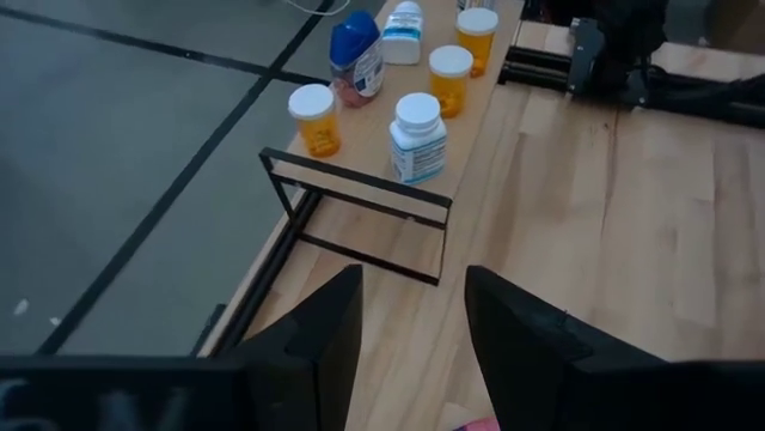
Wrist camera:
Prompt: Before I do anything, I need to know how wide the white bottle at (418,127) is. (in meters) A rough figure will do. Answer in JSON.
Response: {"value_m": 0.05}

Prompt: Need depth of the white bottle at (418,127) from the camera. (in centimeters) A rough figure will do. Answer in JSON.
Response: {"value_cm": 34}

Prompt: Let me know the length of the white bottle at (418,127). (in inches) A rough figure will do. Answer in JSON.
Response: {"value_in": 3}

